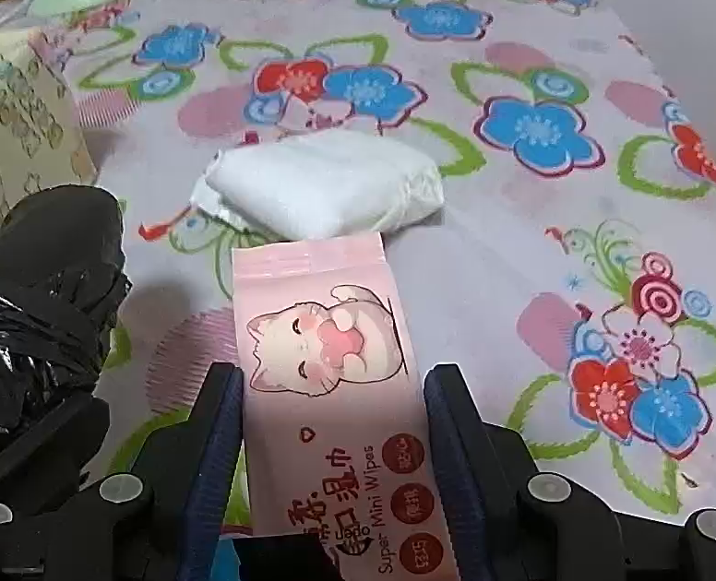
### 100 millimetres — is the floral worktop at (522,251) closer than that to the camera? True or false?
False

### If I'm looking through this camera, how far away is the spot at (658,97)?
14.3 inches

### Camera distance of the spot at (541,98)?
13.9 inches

